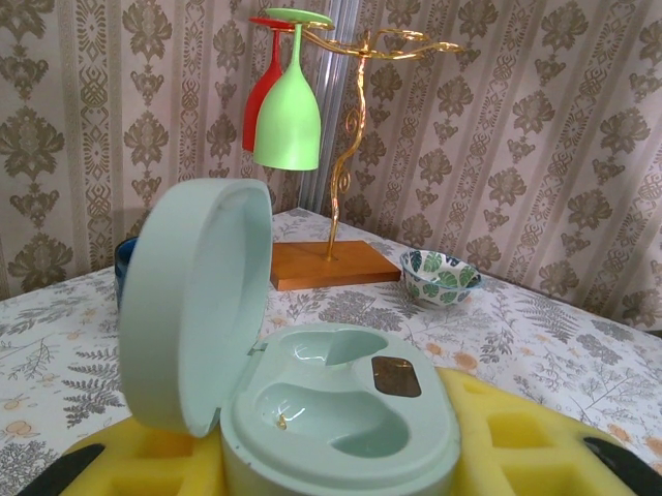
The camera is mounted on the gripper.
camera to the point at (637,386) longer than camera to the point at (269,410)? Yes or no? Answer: yes
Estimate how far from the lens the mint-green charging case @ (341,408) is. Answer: It's roughly 7.0 centimeters from the lens.
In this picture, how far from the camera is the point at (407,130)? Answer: That's 80.9 centimeters.
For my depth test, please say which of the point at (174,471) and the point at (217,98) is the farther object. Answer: The farther one is the point at (217,98).
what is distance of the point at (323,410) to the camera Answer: It's about 7.0 centimeters away.
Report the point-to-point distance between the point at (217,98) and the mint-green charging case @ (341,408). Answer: Best guess: 62.9 centimeters.
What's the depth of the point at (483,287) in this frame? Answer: It's roughly 69.1 centimeters from the lens.
